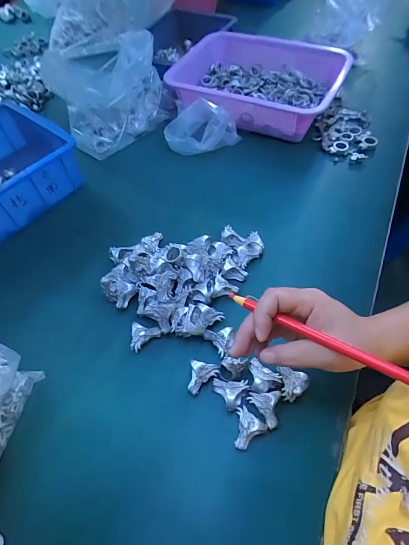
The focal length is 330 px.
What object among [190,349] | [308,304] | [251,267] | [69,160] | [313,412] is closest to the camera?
[308,304]

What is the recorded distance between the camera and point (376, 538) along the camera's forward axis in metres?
0.208

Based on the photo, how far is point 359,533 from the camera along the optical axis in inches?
8.62

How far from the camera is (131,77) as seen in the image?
1.994 ft

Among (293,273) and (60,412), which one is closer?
(60,412)

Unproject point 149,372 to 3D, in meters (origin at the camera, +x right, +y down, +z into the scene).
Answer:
(-0.065, 0.117, 0.384)

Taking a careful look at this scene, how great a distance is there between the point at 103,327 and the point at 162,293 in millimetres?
89

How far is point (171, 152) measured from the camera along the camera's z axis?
0.603 m

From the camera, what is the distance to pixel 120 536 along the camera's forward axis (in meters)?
0.304

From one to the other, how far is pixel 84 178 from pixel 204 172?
0.209 meters

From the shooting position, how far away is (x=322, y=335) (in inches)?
10.41

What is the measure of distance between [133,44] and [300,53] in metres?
0.308

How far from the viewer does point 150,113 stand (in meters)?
0.641

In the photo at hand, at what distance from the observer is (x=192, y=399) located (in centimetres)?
36.7

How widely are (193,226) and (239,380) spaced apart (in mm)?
298

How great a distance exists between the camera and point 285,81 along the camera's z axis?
1.947 feet

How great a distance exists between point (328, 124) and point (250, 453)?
1.773 ft

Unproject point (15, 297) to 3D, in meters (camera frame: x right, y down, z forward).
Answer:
(-0.255, 0.033, 0.442)

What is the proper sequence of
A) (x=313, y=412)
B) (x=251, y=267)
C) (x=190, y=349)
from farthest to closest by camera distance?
1. (x=251, y=267)
2. (x=190, y=349)
3. (x=313, y=412)

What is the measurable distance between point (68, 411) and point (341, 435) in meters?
0.296

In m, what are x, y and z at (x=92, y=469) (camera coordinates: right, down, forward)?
(-0.114, 0.201, 0.332)

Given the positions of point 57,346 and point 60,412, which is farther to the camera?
point 57,346
